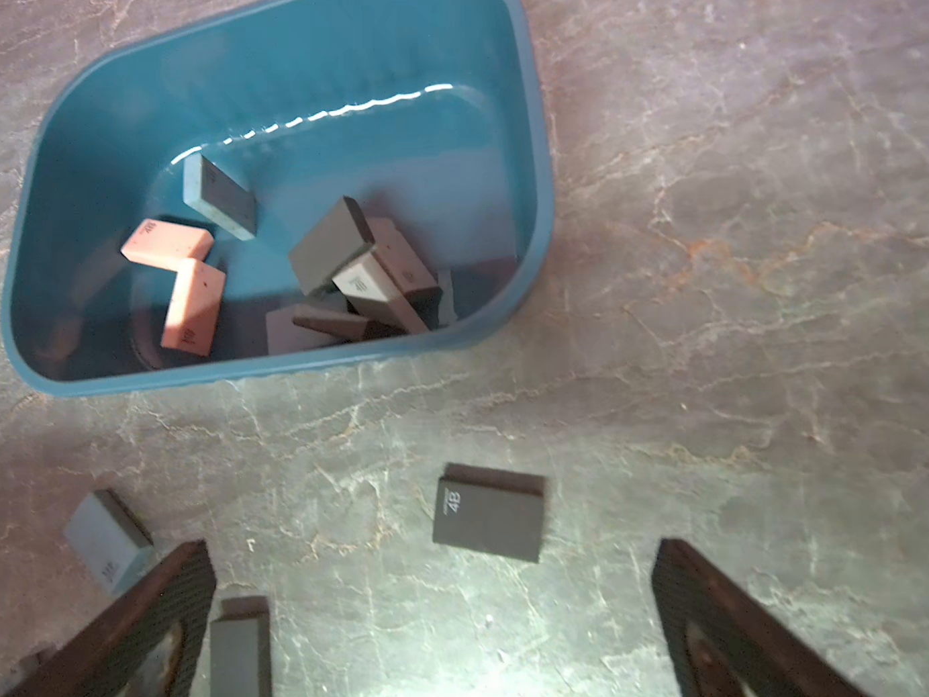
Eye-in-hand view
Operator: Could you work out how far sideways the hand needs to shift to line up with the teal storage box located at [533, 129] in cm?
Robot: Around 3.5 cm right.
Operator: Could you work out how far sideways the hand needs to shift to line up with the grey-blue eraser in cm?
Robot: Around 16.2 cm left.
Operator: how far forward along the gripper's pointing direction is the grey-blue eraser relative to the finger tips
(in cm)
Robot: About 9.1 cm, forward only.
